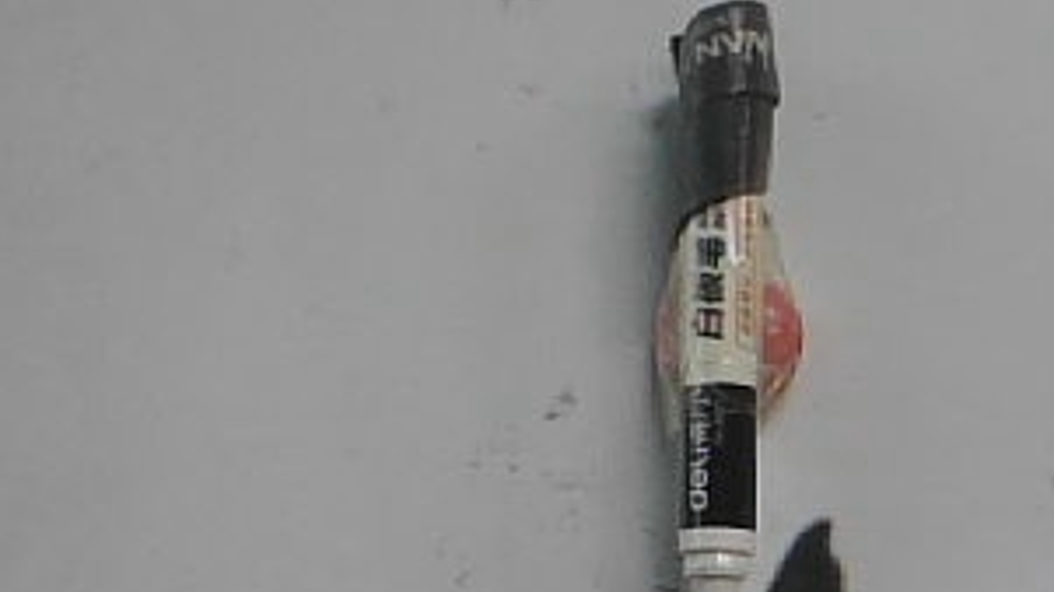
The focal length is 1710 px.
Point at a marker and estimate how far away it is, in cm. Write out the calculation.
Position in the image: (730, 334)
Opposite edges: (660, 345), (800, 345)
Span in the image = 800 − 660 = 140 px
Real span ≈ 2.8 cm
Depth = focal length × real span ÷ span in the image = 1710 × 2.8 ÷ 140 = 34.2 cm
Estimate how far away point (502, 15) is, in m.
0.37
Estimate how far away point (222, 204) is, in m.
0.36
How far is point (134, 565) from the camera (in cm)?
34.2
